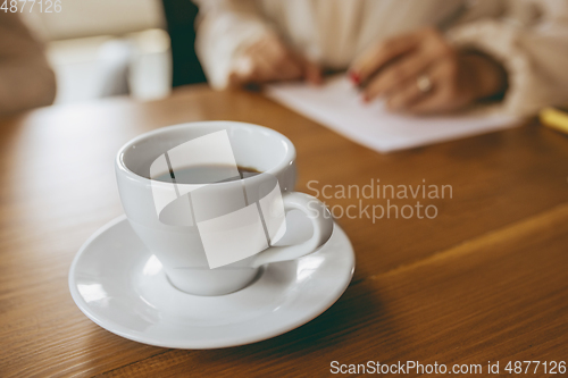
The width of the white coffee cup is 0.088 m.
The span of the white saucer along its longest direction is 0.135 m.
In this image, the depth of the white saucer is roughly 0.268 m.
The depth of the white coffee cup is 0.266 m.
